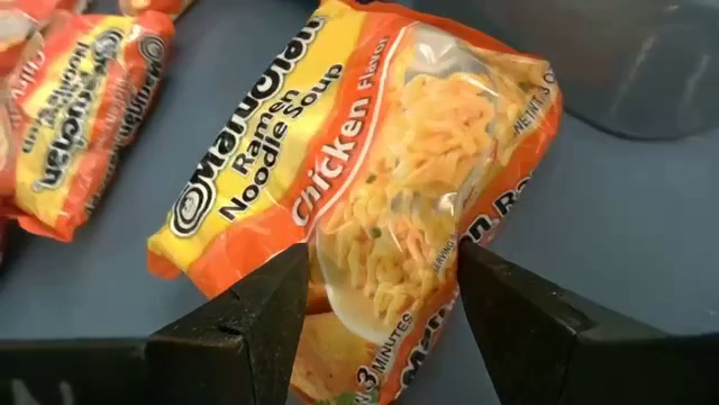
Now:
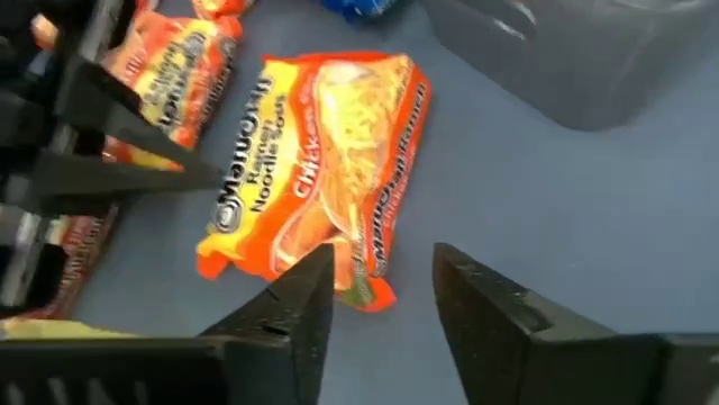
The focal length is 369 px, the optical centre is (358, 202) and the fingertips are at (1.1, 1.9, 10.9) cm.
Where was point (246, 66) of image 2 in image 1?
[182, 75]
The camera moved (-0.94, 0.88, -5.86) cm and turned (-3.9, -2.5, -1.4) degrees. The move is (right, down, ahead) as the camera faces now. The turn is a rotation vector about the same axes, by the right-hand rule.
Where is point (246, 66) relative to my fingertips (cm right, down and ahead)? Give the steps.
Same point in image 1: (182, 75)
Lens distortion: small
With the camera's turn undone = (182, 75) rotated by (3.9, 2.5, 1.4) degrees = (201, 45)
Disparity in x = 201 − 246 = -45 px
Pixels from centre = 201 − 358 = -157 px
Depth = (focal length × move right − pixels from centre × move ahead) ÷ disparity = (369 × (-0.94) − (-157) × (-5.86)) ÷ (-45) = (-346.86 − 920.02) ÷ (-45) = -1266.88 ÷ (-45) = 28.2 cm
Right of the camera = (x − centre x) × depth ÷ focal length = (246 − 358) × 28.2 ÷ 369 = -8.6 cm
Down from the camera = (y − centre y) × depth ÷ focal length = (66 − 202) × 28.2 ÷ 369 = -10.4 cm
From the fingertips = (right, down, depth) − fingertips = (-8.6, -10.4, 28.2) − (1.1, 1.9, 10.9) = (-9.7, -12.3, 17.3) cm
If I closed now, would that point be between the fingertips? no
